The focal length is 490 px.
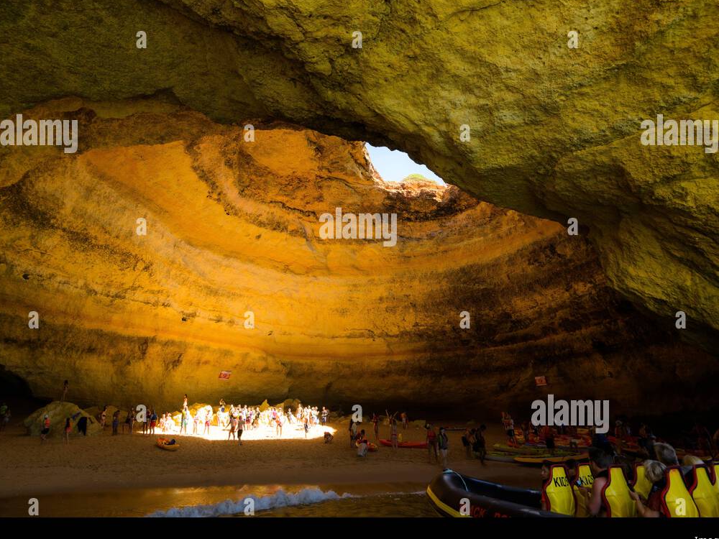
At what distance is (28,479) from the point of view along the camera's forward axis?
10286 millimetres

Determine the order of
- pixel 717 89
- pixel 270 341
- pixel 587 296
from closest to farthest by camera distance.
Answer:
1. pixel 717 89
2. pixel 587 296
3. pixel 270 341

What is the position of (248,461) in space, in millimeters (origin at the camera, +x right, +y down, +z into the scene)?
(-2935, 5070, 12928)

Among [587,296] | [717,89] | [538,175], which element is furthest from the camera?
[587,296]

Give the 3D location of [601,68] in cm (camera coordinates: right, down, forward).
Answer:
(314, -261, 628)

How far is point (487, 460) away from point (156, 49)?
1284 centimetres

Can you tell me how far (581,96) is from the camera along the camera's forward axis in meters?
6.59

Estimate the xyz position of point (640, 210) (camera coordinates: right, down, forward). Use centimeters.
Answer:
(441, -92, 762)

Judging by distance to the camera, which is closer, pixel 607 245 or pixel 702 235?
pixel 702 235

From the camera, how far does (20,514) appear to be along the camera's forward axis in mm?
8056

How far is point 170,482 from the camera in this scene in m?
10.6

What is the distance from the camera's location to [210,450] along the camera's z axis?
547 inches

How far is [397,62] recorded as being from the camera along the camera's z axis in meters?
6.78

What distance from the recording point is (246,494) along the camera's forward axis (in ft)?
31.5

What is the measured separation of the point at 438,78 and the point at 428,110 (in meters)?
0.47

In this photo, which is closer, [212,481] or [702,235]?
[702,235]

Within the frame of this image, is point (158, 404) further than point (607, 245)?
Yes

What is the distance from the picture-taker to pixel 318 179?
19.5 metres

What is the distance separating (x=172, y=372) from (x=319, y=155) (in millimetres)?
9905

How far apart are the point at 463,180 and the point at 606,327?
1171 centimetres

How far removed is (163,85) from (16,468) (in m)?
9.21

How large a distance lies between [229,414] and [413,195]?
1160cm

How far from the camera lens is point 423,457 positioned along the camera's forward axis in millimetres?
14563
